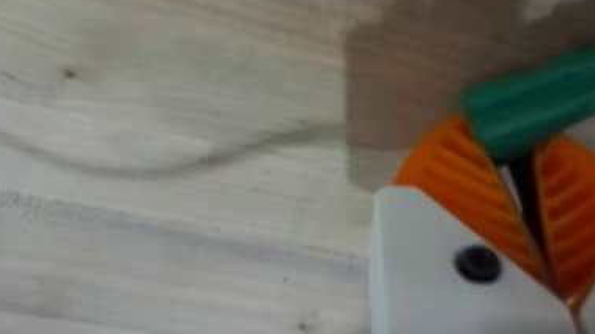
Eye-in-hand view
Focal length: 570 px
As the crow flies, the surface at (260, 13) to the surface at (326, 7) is 20 millimetres.
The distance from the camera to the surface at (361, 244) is 226 millimetres.
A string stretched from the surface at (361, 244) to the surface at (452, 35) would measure 95 millimetres.
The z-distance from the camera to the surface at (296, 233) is 226 millimetres.
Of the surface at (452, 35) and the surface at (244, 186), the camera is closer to the surface at (452, 35).
